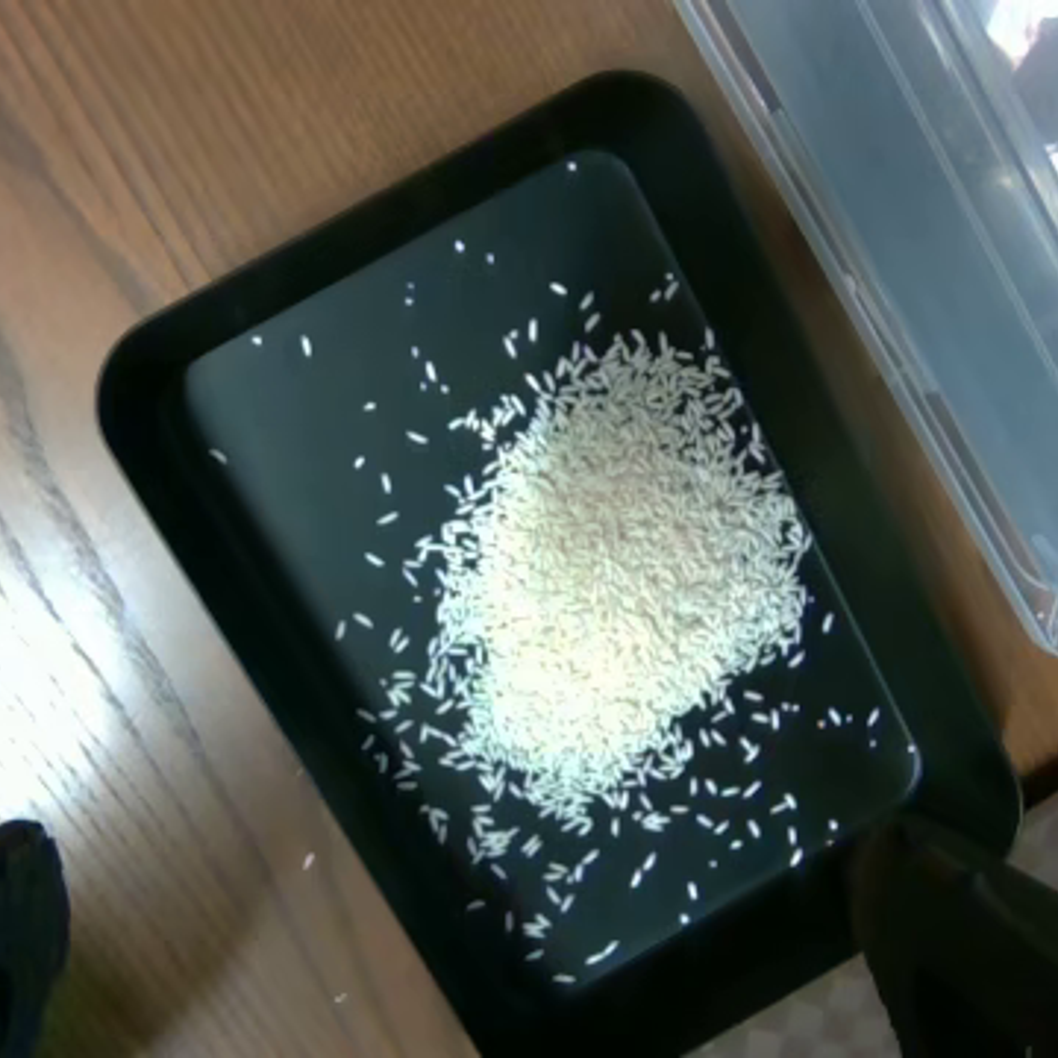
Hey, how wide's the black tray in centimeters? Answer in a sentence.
In reality, the black tray is 19.8 cm wide.
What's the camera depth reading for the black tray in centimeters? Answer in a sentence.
The camera depth at the black tray is 30.0 cm.
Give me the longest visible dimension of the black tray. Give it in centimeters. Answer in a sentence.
The object referred to as the black tray is roughly 29.0 cm long.
